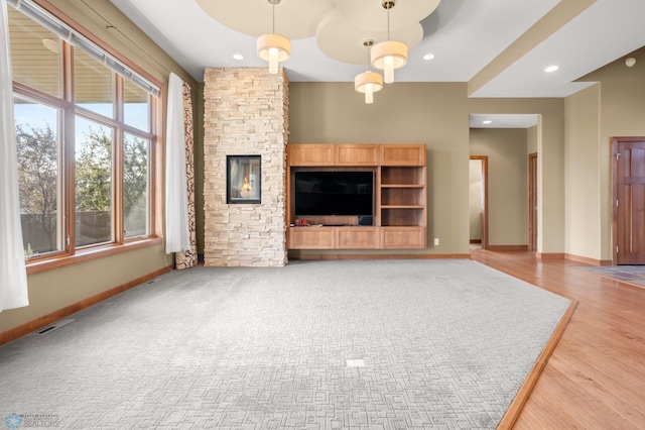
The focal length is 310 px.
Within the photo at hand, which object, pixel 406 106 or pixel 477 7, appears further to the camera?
pixel 406 106

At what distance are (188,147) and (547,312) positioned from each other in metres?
5.37

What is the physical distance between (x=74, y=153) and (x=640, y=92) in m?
8.36

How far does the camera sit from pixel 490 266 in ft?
17.4

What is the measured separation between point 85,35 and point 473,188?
8.39 m

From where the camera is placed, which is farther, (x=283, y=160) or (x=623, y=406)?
(x=283, y=160)

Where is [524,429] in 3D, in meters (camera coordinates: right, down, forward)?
(0.93, 0.99, 1.43)

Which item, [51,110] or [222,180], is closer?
[51,110]

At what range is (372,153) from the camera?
18.6 ft

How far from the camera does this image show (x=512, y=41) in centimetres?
454

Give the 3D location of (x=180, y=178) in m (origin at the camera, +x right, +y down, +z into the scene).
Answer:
(-2.25, -0.59, 4.94)

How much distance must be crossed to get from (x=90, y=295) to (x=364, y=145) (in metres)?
4.53

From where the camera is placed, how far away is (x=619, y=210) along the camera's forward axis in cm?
535

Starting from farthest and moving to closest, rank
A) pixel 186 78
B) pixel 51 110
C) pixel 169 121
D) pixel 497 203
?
pixel 497 203
pixel 186 78
pixel 169 121
pixel 51 110

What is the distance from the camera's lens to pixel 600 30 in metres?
3.68

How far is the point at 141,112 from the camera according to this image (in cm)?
440

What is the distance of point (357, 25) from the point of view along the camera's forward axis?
3.45m

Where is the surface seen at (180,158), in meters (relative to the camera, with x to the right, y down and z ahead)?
(-2.23, -0.88, 4.89)

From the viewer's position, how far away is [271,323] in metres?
2.70

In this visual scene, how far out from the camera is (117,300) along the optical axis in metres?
3.43

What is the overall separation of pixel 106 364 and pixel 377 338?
1.86 meters

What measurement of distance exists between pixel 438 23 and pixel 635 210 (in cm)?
478

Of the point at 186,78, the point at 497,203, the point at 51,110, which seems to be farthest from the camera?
the point at 497,203
